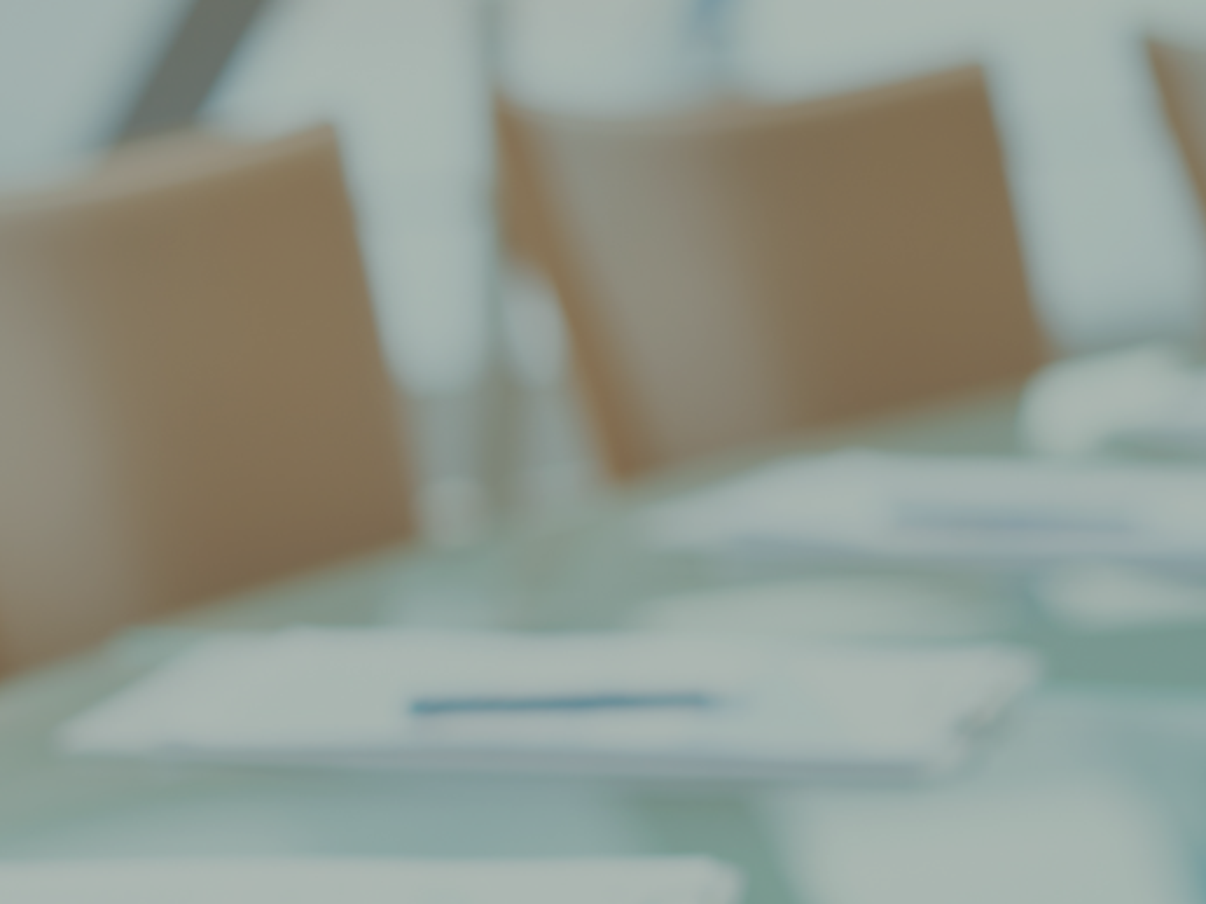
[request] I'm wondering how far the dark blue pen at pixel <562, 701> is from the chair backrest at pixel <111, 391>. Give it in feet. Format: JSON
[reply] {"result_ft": 2.1}
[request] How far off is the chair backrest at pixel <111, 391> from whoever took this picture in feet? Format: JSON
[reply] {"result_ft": 6.8}
